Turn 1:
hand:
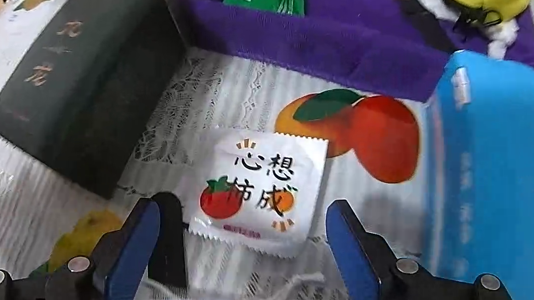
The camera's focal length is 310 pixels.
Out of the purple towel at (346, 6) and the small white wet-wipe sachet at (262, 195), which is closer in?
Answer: The small white wet-wipe sachet
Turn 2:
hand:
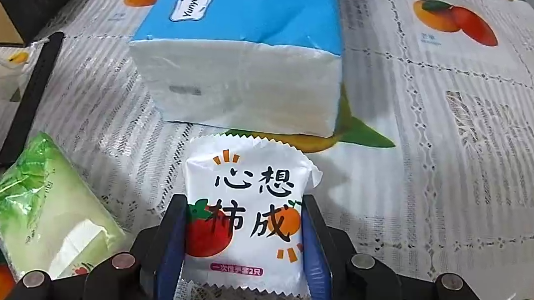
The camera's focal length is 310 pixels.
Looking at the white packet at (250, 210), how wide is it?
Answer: Approx. 0.042 m
